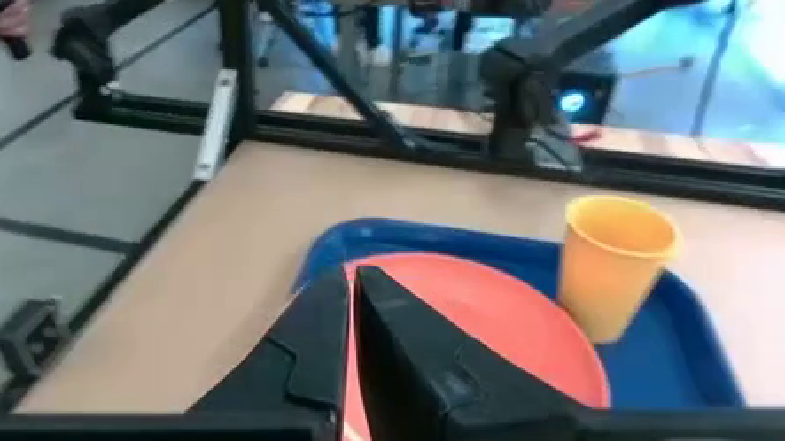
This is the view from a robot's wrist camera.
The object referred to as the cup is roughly 4.3 inches long.
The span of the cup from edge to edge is 3.1 inches.
